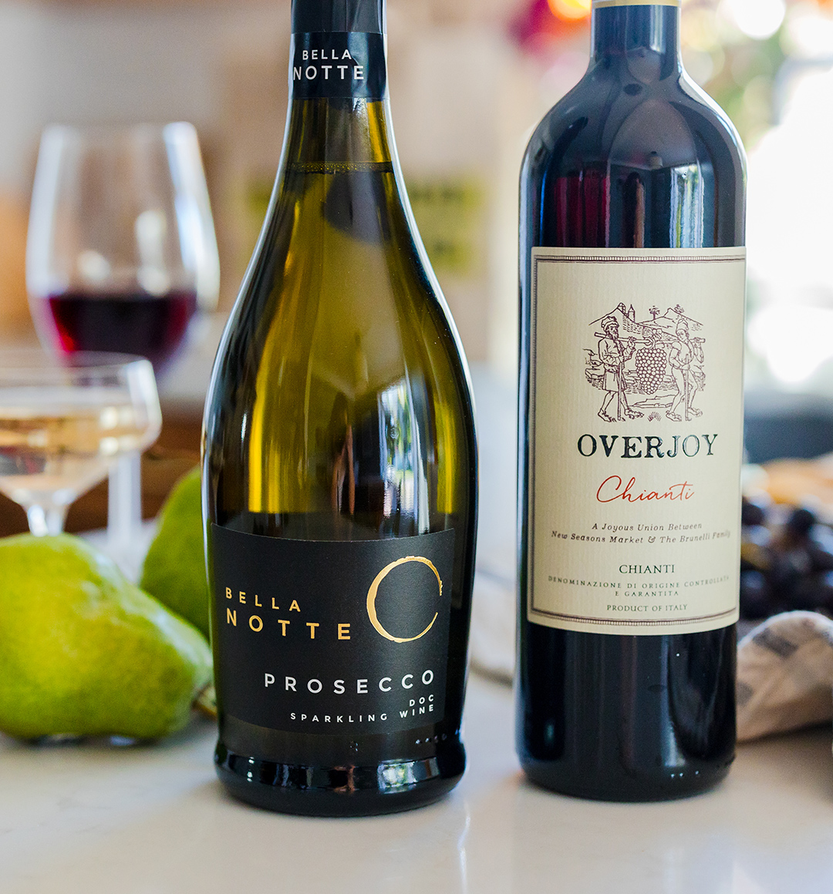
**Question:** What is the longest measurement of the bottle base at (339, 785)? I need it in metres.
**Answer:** 0.074 m

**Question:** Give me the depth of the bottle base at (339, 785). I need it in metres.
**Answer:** 0.564 m

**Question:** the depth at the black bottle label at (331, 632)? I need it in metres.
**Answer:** 0.558 m

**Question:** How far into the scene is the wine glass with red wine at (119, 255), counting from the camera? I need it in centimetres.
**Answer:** 93.9 cm

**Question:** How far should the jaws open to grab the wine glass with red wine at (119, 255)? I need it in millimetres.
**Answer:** 96 mm

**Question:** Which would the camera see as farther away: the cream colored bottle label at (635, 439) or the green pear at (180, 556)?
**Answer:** The green pear

